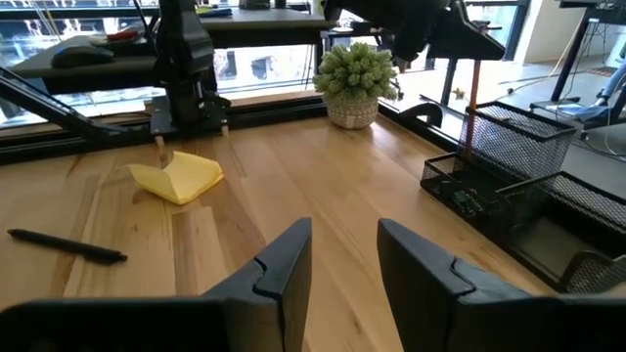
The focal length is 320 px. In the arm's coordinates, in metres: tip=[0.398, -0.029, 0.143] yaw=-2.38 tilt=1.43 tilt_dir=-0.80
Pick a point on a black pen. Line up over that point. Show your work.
Black pen: at (99, 254)
Going straight down, the gripper lands: below the image
Offset right in the image ≈ -0.223 m
Offset up in the image ≈ 0.140 m
Image right, in the arm's axes = (cos(yaw), sin(yaw)) = (cos(-2.38), sin(-2.38)) = (-0.724, -0.690)
Image up, in the arm's axes = (-sin(yaw), cos(yaw)) = (0.690, -0.724)
Move = offset right * image right + offset up * image up = -0.223 * (-0.724, -0.690) + 0.140 * (0.690, -0.724) = (0.258, 0.053) m
Target = tip + move = (0.398, -0.029) + (0.258, 0.053) = (0.656, 0.024) m
Length of the move = sqrt(0.258^2 + 0.053^2) = 0.263 m
Lined up before moving (within 0.02 m)? 0.263 >= 0.02, so no
